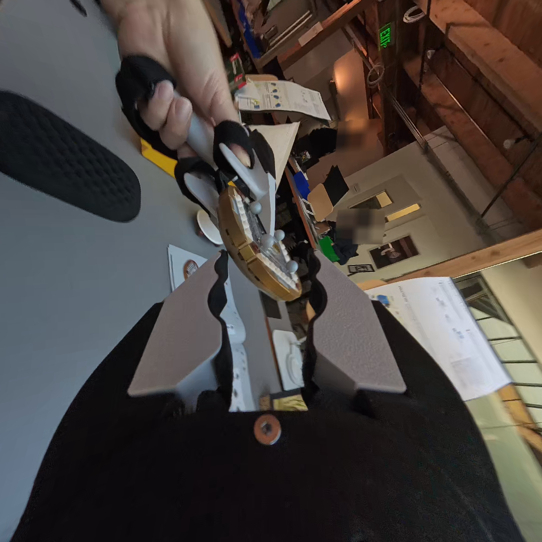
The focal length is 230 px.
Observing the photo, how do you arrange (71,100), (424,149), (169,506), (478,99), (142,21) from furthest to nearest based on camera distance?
(424,149), (478,99), (71,100), (142,21), (169,506)

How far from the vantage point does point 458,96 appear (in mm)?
3845

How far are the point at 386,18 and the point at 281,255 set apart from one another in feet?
20.161

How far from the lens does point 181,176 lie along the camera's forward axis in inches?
7.82

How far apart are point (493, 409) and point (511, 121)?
3972 mm

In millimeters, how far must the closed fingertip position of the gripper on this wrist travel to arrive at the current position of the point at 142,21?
180

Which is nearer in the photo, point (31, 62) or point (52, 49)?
point (31, 62)

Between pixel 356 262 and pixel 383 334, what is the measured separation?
16.486ft

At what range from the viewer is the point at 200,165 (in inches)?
8.12

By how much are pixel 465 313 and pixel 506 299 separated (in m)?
3.746

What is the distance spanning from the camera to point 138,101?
17.0 cm

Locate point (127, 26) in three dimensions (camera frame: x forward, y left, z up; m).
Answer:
(0.157, 0.099, 0.168)

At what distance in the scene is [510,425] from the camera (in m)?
3.043

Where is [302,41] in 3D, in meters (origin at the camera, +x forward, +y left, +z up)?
(4.212, -0.578, 4.258)

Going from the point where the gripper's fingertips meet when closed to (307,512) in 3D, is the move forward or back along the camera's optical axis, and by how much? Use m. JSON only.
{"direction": "back", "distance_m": 0.114}

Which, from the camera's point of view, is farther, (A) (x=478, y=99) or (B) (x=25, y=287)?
(A) (x=478, y=99)

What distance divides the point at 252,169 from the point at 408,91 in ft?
21.309

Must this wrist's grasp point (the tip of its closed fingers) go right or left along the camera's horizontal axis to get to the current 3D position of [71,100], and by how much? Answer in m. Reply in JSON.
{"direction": "left", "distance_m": 0.321}

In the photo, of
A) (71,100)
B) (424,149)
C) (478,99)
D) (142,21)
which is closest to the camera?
(142,21)

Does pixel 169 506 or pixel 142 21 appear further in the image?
pixel 142 21

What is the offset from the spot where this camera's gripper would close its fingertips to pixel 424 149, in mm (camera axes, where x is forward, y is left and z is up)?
(4477, -3125, 2461)

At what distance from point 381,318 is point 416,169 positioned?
5.839 metres

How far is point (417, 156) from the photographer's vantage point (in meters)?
4.725

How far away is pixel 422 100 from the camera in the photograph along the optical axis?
178.11 inches

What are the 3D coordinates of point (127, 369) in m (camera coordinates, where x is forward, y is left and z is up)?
(0.067, 0.042, -0.029)

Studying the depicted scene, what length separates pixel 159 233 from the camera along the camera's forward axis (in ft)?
1.393

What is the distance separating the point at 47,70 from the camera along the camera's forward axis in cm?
34.8
